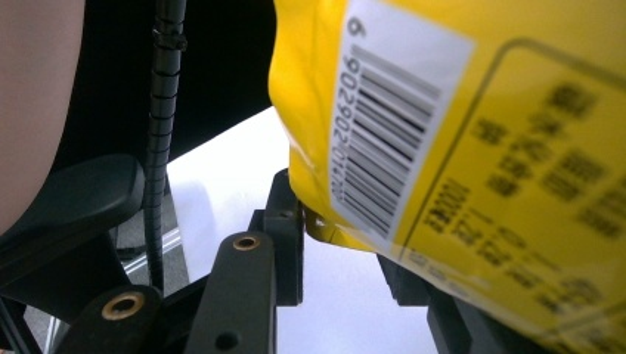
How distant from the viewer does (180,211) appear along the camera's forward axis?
0.320 meters

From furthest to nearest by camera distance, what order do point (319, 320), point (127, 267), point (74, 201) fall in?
point (127, 267) > point (74, 201) > point (319, 320)

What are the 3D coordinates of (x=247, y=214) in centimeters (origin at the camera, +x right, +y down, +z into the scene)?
(-5.9, 3.4, 29.1)

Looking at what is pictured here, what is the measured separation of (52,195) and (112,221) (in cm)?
5.9

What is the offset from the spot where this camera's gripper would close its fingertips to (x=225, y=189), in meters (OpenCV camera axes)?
(-0.096, 0.006, 0.210)

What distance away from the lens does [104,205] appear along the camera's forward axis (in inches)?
9.52

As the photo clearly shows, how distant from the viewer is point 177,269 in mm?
1088

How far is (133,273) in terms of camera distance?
1.096 m

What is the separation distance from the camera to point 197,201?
322 mm

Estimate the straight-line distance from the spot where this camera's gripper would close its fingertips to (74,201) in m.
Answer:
0.237

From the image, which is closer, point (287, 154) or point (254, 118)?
point (287, 154)

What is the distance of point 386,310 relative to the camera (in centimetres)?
20.2

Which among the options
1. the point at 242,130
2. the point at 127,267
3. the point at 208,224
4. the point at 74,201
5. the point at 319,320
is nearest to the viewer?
the point at 319,320

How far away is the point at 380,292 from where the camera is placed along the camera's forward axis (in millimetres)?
210

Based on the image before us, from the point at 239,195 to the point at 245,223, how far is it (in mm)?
37

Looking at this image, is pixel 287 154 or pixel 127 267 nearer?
pixel 287 154

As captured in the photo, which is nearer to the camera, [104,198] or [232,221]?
[104,198]

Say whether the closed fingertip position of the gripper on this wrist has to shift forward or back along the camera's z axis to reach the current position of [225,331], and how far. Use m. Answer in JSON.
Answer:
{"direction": "back", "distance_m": 0.060}

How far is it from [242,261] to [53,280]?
295 mm

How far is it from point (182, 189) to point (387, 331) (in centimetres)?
25.1

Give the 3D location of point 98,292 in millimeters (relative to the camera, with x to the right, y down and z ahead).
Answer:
(-208, 113, 309)

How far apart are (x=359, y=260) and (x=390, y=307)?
0.129 ft

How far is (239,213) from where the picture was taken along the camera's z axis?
295 millimetres

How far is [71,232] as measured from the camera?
0.234 metres

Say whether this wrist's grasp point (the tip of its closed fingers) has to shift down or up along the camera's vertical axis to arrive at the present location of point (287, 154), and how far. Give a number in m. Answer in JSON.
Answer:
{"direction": "up", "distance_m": 0.030}

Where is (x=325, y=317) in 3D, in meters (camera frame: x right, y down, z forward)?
(0.009, 0.093, 0.210)

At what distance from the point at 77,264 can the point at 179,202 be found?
0.325 ft
